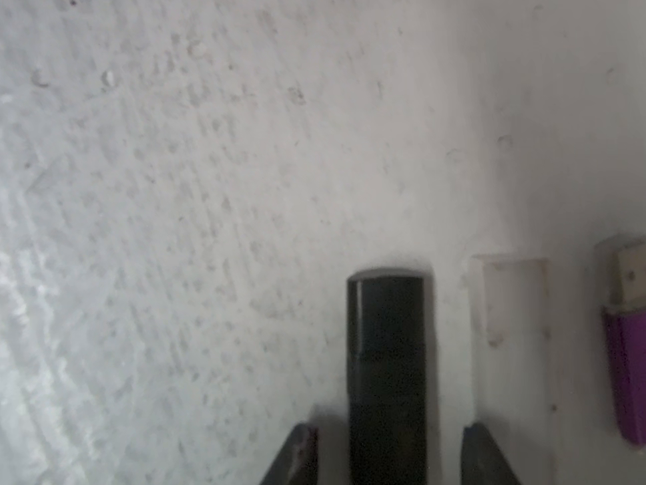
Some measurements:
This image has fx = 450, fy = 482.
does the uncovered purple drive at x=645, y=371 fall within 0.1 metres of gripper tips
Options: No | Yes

Yes

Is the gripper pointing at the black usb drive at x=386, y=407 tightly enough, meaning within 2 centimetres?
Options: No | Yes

Yes

